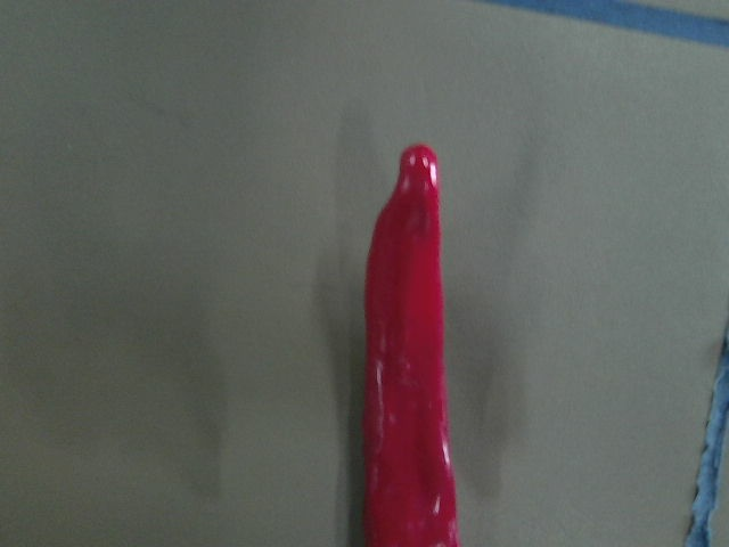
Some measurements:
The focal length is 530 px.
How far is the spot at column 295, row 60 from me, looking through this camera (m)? 0.181 m.
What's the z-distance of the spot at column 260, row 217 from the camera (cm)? 18.0 cm.
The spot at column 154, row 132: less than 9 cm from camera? No.
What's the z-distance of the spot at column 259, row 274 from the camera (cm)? 18.0 cm.
